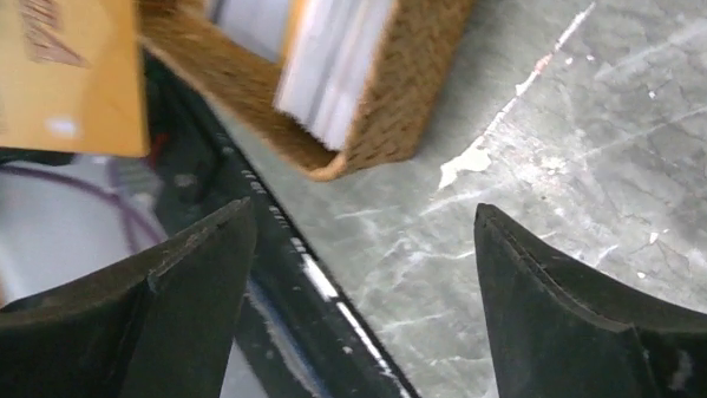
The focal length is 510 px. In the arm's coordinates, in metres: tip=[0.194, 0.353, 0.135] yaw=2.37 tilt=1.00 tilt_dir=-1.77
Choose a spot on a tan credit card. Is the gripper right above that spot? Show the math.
Tan credit card: pixel (47, 63)
Spot straight below the gripper: (534, 172)
Gap right in the image: about -0.092 m
Gap up in the image: about 0.046 m
Image right, in the arm's axes = (cos(yaw), sin(yaw)) = (cos(2.37), sin(2.37)) = (-0.717, 0.697)
Image up, in the arm's axes = (-sin(yaw), cos(yaw)) = (-0.697, -0.717)
Move = gap right * image right + gap up * image up = -0.092 * (-0.717, 0.697) + 0.046 * (-0.697, -0.717) = (0.034, -0.097) m
Target = tip + move = (0.194, 0.353) + (0.034, -0.097) = (0.228, 0.256) m
Distance to move = sqrt(0.034^2 + (-0.097)^2) = 0.103 m
Lined up (within 0.02 m)? 0.103 >= 0.02, so no
